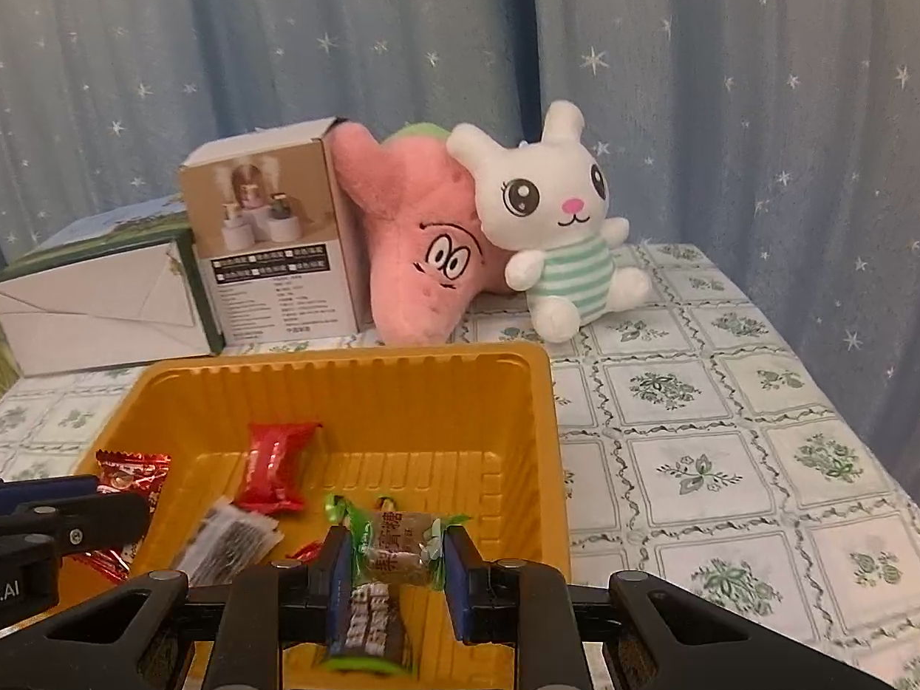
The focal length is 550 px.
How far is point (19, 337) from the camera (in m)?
0.501
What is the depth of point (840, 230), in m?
0.505
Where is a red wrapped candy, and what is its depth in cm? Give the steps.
Pixel: (276, 468)
Edges: (267, 513), (284, 424)
Size in pixels = sqrt((284 - 267)**2 + (513 - 424)**2) = 91 px
Real size ~ 5.5 cm
Distance from the camera = focal length * real size / size in pixels = 550 * 5.5 / 91 = 33.2 cm
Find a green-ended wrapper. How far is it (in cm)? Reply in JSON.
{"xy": [398, 538], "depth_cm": 14.1}
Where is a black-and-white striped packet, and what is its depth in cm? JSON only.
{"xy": [230, 541], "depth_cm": 28.8}
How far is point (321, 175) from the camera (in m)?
0.410
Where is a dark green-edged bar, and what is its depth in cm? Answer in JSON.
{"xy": [370, 625], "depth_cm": 24.4}
